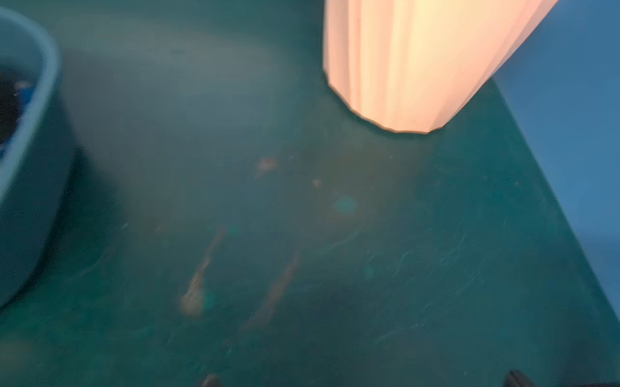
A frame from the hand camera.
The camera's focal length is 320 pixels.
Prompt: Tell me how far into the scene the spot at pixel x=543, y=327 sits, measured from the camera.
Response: 24 centimetres

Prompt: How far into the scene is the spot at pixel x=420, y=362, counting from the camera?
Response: 20 centimetres

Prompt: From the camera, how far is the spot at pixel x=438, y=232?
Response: 27 centimetres

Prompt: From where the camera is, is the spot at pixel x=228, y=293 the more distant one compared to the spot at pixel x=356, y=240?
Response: no

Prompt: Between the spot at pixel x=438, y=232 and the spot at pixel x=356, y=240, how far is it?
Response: 8 centimetres

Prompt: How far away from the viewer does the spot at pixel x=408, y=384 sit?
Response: 19 centimetres

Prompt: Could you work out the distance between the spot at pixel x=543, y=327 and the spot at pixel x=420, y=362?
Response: 12 centimetres

